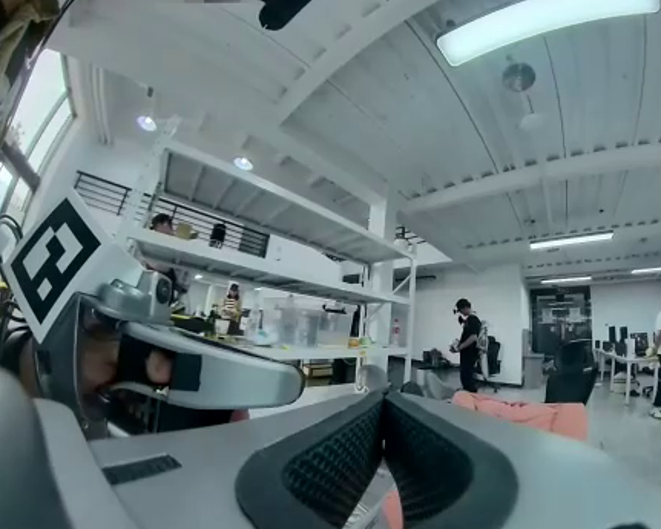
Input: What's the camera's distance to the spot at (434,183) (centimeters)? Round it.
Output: ~247cm.
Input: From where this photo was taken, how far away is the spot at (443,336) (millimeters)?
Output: ~4866mm.
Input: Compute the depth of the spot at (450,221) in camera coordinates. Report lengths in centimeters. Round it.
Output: ~323cm.
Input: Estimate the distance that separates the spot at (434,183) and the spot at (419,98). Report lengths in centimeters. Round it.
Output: ~116cm.
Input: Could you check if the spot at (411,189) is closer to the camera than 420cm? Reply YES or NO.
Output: YES.
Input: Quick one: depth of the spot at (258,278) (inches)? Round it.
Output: ~64in.
